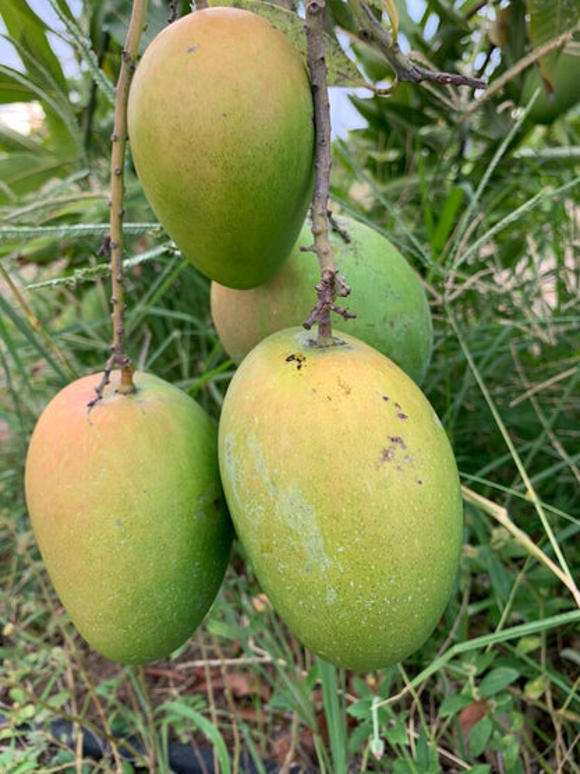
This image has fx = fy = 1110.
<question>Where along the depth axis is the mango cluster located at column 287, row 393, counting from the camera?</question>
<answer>I'd say 0.401 m.</answer>
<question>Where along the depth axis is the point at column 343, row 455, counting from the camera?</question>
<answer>I'd say 0.385 m.</answer>
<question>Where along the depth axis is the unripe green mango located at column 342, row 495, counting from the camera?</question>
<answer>I'd say 0.384 m.</answer>
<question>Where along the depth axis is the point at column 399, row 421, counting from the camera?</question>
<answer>I'd say 0.394 m.</answer>
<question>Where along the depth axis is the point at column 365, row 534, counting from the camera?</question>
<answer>I'd say 0.383 m.</answer>
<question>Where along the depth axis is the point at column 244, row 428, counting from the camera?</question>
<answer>I'd say 0.408 m.</answer>
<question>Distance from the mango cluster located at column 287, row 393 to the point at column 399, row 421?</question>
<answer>0.041 m or so.</answer>
